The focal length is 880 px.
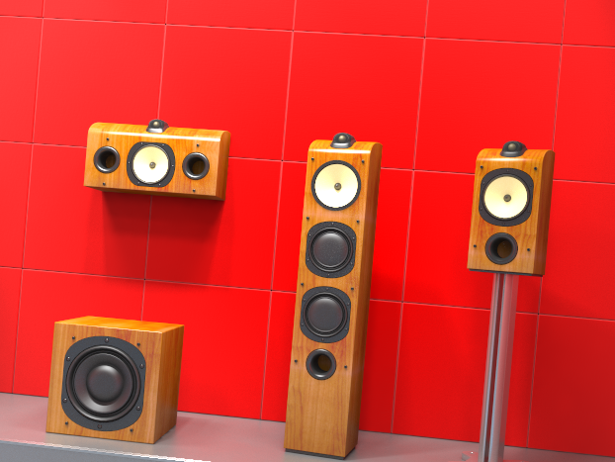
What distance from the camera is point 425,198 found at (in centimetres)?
334

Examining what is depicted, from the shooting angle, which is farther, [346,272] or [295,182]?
[295,182]

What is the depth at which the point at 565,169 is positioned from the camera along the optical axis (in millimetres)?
3315

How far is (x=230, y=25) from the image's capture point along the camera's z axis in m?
3.41

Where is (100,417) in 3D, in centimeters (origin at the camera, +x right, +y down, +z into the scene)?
(-66, 60, 276)

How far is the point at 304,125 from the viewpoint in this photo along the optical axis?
11.1 ft

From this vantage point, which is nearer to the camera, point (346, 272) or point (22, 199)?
point (346, 272)

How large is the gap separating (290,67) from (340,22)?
0.84 feet

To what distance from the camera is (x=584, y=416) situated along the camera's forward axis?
3.27 metres

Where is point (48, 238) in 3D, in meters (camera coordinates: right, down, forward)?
(-1.02, 0.03, 3.42)

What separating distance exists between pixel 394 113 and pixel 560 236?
0.77m

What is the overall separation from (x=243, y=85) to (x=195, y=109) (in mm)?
209

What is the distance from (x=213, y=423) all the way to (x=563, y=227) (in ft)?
4.86

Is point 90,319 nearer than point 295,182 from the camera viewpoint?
Yes

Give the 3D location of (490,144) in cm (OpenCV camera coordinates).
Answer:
(68, -32, 333)

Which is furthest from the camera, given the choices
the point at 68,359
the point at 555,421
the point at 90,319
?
the point at 555,421

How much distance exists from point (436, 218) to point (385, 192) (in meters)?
0.21

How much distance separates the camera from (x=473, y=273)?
3318 millimetres

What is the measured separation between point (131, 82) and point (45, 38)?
0.39 m

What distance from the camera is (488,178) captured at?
2803 mm

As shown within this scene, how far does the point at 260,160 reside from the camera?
338cm

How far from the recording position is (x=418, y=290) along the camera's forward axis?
10.9 feet

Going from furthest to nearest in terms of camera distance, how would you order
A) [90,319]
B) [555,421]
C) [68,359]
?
[555,421]
[90,319]
[68,359]
